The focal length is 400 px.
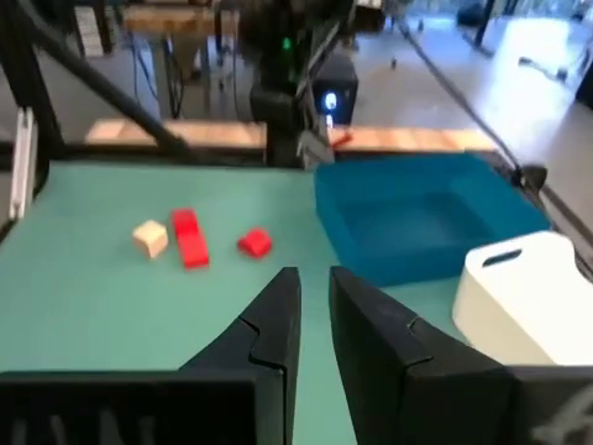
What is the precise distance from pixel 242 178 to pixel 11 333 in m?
0.364

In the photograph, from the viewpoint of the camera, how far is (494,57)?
379.4cm

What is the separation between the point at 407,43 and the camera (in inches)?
156.84

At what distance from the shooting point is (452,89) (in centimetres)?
311.8

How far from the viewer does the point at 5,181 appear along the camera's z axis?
0.610 metres

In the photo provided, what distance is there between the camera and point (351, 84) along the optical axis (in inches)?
81.16

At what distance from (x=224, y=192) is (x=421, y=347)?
0.561 m

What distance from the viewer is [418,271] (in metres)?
0.470

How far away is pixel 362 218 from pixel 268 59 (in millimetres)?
249

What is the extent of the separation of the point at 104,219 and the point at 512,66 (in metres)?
4.010

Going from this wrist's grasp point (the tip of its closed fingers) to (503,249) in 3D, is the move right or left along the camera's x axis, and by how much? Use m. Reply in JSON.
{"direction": "right", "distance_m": 0.210}

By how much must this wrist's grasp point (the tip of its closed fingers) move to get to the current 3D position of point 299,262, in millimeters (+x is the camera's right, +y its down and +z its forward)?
(-4, 32, 395)

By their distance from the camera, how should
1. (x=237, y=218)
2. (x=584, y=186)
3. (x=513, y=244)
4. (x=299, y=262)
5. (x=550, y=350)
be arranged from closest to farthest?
(x=550, y=350), (x=513, y=244), (x=299, y=262), (x=237, y=218), (x=584, y=186)

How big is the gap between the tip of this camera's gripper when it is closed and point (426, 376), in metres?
0.054

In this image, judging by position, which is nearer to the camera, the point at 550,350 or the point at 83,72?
the point at 550,350

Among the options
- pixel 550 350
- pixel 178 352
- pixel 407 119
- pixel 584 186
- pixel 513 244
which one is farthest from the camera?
pixel 407 119

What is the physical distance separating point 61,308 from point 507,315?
445 mm

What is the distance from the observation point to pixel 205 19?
1.413 m

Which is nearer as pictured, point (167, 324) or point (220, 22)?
point (167, 324)

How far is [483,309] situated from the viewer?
0.392 meters

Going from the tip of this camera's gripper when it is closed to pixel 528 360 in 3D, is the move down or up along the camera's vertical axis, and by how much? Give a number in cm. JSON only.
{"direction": "down", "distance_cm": 10.0}

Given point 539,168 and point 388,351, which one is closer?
point 388,351

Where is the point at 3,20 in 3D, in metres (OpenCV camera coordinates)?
(-0.361, -0.248, 0.480)

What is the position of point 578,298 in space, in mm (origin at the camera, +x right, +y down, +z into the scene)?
(300, 81, 437)

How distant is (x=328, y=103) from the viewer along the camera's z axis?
2.082 meters

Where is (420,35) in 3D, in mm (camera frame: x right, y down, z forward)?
(1285, -1943, 4217)

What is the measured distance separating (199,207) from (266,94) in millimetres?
185
